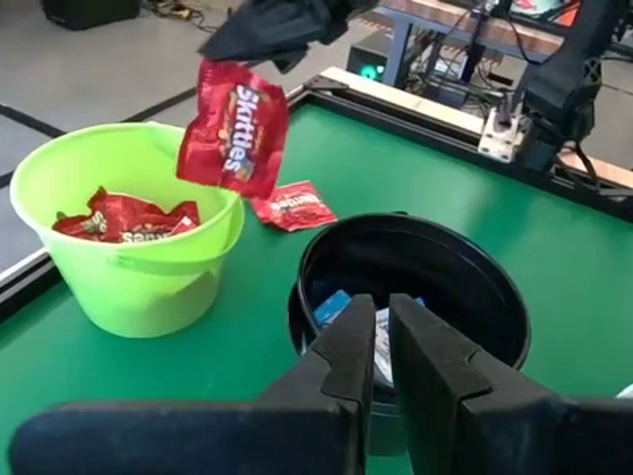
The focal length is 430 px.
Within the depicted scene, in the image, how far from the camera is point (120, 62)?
2.76 meters

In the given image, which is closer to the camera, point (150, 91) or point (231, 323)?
point (231, 323)

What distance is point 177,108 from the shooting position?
2.43 metres

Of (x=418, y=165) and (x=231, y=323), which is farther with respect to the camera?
(x=418, y=165)

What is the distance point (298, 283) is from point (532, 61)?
4.855 feet

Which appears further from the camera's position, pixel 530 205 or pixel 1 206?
pixel 1 206

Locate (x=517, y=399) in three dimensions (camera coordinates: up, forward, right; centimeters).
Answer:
(-2.2, 5.5, 2.7)

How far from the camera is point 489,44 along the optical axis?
1440mm

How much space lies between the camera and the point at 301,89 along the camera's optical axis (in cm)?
69.7

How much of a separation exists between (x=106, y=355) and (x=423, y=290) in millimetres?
248

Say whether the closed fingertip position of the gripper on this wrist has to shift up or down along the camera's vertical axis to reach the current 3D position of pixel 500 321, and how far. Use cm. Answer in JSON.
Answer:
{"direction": "down", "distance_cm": 3.7}

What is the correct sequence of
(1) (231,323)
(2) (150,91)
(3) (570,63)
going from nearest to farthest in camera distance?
1. (1) (231,323)
2. (3) (570,63)
3. (2) (150,91)

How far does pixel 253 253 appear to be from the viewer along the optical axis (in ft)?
1.40

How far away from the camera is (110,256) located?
0.25m

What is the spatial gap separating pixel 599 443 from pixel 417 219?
286 mm

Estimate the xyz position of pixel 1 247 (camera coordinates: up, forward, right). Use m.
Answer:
(-0.034, 1.504, -1.058)

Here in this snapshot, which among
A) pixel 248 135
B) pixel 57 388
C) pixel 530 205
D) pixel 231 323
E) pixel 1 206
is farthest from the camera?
pixel 1 206

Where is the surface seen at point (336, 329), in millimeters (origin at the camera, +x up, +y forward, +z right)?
(-18, 83, 4)

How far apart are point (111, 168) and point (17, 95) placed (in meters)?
2.45

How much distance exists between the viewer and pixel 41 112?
219.4 centimetres

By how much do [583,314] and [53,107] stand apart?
2.55m

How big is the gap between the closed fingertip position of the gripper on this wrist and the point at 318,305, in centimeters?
21.4

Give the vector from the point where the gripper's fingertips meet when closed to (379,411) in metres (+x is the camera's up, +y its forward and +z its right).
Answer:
(-0.070, 0.110, 0.015)

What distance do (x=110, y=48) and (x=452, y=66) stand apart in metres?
2.21

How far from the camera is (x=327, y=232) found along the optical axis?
289 millimetres

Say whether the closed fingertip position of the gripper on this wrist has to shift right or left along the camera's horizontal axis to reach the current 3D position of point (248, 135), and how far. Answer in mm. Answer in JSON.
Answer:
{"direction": "left", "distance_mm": 60}

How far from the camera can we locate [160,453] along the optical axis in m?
0.04
